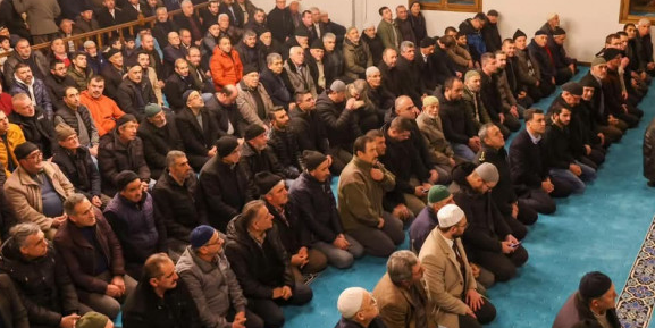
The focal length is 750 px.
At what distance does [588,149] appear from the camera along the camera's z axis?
768 centimetres

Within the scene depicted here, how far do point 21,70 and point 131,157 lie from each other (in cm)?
209

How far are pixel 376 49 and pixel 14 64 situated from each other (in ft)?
16.2

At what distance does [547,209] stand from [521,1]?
574 centimetres

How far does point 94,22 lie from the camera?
1192 cm

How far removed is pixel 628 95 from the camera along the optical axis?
9332 millimetres

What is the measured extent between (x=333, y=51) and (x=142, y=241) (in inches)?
219

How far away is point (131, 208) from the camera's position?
5.51 meters

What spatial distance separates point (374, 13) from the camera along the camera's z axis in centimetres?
1290

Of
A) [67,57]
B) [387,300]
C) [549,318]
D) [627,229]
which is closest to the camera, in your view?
[387,300]

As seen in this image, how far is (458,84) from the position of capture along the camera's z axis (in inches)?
312

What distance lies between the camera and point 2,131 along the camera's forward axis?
22.3 feet

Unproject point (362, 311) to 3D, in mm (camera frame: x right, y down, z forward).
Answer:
(185, 772, 3969)

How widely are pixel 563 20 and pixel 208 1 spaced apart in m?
6.11

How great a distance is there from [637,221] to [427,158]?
1.94 m

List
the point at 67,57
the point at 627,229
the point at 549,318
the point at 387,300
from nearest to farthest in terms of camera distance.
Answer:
the point at 387,300
the point at 549,318
the point at 627,229
the point at 67,57

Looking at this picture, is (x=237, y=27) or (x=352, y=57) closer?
(x=352, y=57)

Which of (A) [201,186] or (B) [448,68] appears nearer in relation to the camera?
(A) [201,186]

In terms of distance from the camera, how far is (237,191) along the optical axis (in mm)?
6249

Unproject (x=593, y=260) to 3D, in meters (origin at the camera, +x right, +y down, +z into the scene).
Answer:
(2.12, 0.77, 6.02)

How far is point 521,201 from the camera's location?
6.77 meters

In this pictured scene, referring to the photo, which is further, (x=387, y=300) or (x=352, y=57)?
(x=352, y=57)

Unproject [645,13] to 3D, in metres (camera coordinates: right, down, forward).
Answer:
(4.66, -2.21, 10.93)
